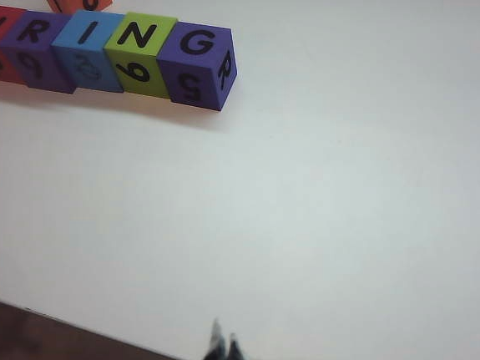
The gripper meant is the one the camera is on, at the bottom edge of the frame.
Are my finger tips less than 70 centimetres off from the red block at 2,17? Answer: Yes
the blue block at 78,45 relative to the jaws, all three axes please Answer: Left: 15.4 centimetres; up: 2.3 centimetres; forward: 28.5 centimetres
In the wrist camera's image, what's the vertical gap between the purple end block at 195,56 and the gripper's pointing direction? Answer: Up: 1.7 centimetres
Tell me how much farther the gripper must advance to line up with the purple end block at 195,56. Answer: 26.8 centimetres
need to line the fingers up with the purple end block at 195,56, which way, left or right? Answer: Left
